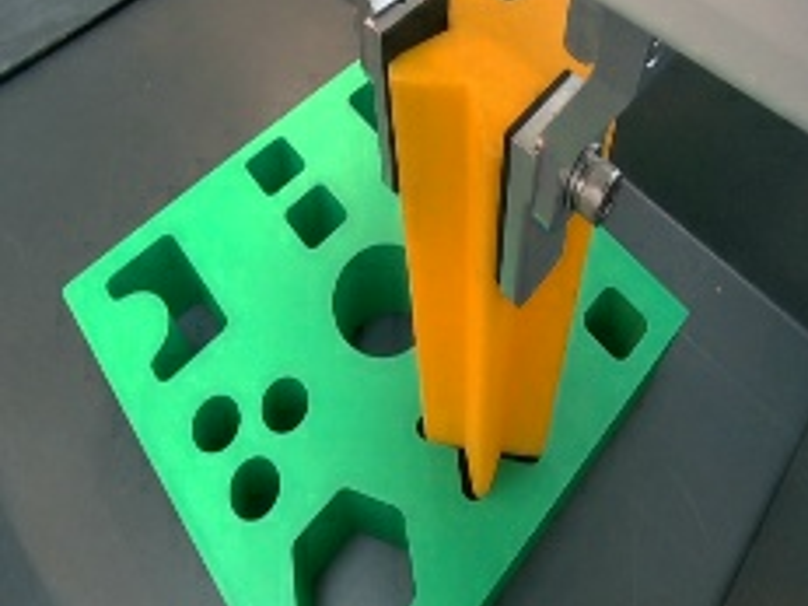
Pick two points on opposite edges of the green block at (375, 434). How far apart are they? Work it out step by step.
Physical size: about 24.3 cm
Opposite edges: (124, 243), (525, 548)
Size in the image = sqrt((525 - 124)^2 + (548 - 243)^2) = 504 px
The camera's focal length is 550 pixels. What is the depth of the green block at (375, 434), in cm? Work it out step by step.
Distance = focal length * physical size / size in the image = 550 * 24.3 / 504 = 26.5 cm
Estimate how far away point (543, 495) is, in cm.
24.5
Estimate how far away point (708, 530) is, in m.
0.29
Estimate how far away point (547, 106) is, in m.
0.12
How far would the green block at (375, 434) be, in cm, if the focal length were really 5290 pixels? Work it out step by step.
Distance = focal length * physical size / size in the image = 5290 * 24.3 / 504 = 255.1 cm
